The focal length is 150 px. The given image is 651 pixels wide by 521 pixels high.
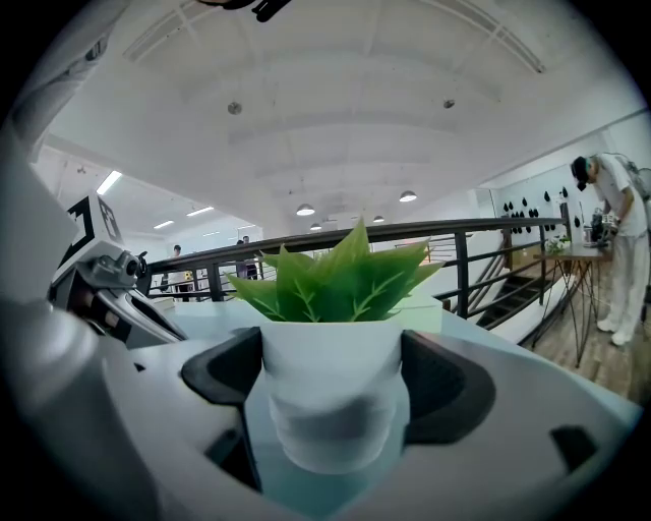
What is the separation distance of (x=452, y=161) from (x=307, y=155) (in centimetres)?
379.5

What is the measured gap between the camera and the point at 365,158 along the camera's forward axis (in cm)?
383.6

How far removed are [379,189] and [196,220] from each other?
7.029m

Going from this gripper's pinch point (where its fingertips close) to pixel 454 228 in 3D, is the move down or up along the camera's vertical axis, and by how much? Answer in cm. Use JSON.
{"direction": "up", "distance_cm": 20.9}

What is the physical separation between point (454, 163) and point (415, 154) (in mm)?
1102

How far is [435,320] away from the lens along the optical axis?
0.218 meters

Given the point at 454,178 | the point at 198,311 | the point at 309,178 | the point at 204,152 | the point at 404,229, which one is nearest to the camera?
the point at 198,311

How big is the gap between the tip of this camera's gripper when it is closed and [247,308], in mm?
501

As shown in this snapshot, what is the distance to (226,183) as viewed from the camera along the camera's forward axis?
286.5cm

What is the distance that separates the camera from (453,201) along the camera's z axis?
11.587 feet

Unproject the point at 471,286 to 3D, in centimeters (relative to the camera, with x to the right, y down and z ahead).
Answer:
(82.3, 17.4, 71.3)

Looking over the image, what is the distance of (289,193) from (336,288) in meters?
5.792

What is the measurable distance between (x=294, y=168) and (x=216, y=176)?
7.009ft

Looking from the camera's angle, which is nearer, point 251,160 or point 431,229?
point 431,229

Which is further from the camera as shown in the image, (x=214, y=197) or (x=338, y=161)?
(x=338, y=161)

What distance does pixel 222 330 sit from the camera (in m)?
0.312

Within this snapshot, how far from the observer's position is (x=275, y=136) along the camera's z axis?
2748 millimetres

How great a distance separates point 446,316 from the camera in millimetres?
266

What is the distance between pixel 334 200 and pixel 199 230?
5.339m

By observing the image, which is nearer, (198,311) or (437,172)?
(198,311)

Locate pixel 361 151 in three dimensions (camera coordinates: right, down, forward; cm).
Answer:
(77.8, -280.4, 355.1)

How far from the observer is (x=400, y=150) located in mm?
3465

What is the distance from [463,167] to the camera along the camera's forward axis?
2.749 m

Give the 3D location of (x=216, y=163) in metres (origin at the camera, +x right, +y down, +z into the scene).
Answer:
(-2.365, -1.911, 2.391)

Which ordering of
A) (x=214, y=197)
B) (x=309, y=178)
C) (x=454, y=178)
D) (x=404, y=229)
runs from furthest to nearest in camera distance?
(x=309, y=178) > (x=454, y=178) > (x=214, y=197) > (x=404, y=229)

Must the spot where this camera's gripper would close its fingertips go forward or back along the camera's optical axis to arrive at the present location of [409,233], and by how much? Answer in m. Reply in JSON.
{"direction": "forward", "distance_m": 0.595}

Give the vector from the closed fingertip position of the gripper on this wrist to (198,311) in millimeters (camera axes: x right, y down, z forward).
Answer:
(-497, 155, 347)
